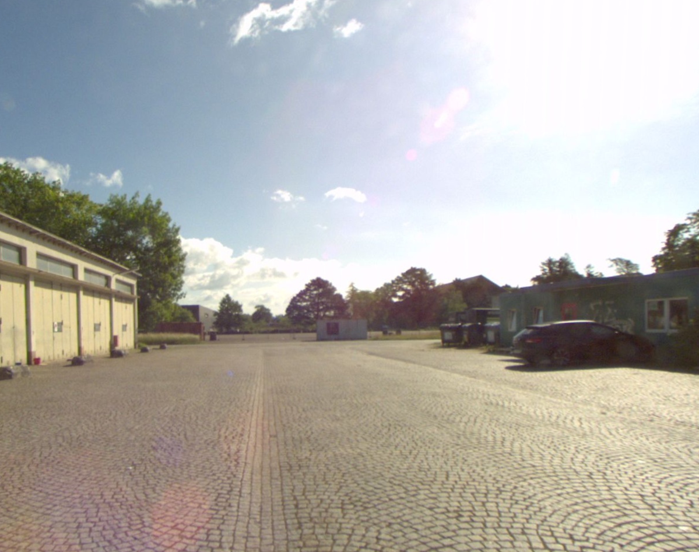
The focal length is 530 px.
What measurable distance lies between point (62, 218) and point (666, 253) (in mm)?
47209

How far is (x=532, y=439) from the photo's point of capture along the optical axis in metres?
8.08

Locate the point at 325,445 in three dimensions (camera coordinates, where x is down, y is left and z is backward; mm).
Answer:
(2487, 416, -7620)

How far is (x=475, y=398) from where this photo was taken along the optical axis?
12.7 m

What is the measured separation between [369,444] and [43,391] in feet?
29.7

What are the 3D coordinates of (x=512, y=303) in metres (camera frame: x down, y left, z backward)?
(1.59, -8.12, -29.84)

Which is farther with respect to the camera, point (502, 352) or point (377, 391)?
point (502, 352)

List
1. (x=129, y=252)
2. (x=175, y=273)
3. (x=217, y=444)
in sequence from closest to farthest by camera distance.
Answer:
(x=217, y=444) < (x=129, y=252) < (x=175, y=273)

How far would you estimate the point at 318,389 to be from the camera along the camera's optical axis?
46.7 feet

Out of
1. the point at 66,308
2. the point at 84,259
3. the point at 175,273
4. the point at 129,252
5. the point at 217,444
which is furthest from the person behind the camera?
the point at 175,273

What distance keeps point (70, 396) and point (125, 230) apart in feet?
109

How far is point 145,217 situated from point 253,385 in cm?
3096

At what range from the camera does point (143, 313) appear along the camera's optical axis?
40.0 meters

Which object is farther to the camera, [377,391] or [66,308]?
[66,308]

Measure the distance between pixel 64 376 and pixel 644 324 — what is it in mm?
20346

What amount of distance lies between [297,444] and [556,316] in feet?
68.2

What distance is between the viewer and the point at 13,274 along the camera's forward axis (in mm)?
18638

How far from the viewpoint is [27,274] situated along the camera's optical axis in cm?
1952

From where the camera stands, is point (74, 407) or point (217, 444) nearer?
point (217, 444)

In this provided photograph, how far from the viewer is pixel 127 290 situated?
3557 centimetres

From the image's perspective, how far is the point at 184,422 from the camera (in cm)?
882

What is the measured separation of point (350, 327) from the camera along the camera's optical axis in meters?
66.1

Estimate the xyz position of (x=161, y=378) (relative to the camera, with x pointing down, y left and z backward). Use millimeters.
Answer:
(3214, 6042, -15719)
